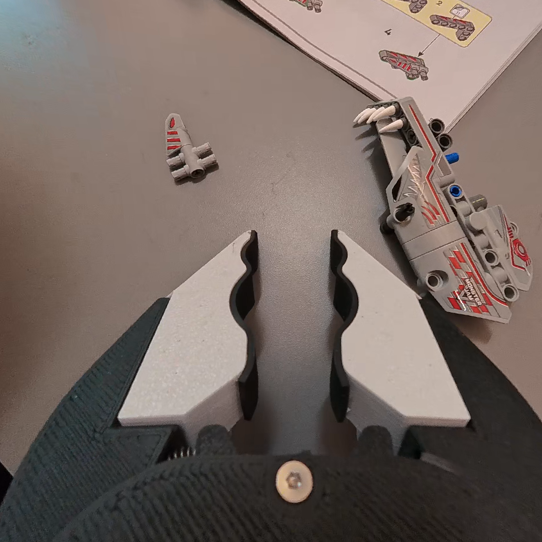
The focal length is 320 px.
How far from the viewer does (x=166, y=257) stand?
0.518 feet

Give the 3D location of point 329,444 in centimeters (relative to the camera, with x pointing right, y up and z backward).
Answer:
(2.5, -7.2, -13.2)

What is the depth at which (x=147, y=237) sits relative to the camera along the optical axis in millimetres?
161

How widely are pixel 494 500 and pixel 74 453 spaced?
0.07 meters

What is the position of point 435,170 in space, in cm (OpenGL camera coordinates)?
(7.3, 4.5, -13.3)

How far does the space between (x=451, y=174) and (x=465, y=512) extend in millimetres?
129

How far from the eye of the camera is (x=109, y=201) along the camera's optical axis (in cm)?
16.8

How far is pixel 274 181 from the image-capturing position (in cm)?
16.4

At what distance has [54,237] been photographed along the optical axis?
16.5 centimetres

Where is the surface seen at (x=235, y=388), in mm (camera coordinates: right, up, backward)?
(-7, -26, -71)

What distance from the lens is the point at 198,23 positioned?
19.5 centimetres

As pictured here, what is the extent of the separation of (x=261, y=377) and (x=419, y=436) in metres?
0.09

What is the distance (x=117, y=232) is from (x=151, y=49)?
0.388 ft

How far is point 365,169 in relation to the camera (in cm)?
16.1

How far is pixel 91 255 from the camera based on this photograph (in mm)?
161

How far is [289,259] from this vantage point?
153mm

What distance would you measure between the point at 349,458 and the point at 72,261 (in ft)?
0.52
